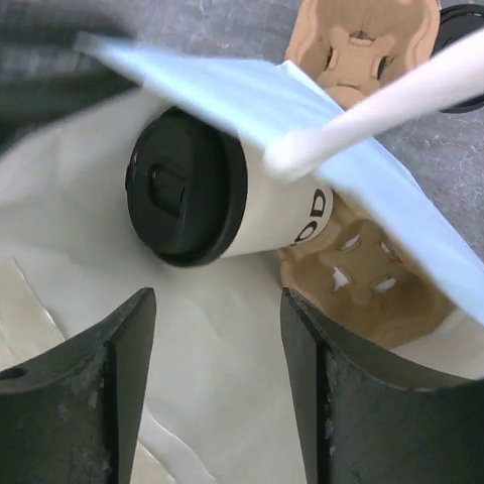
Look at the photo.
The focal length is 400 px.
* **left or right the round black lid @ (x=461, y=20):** Right
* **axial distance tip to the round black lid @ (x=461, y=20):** 26.5 cm
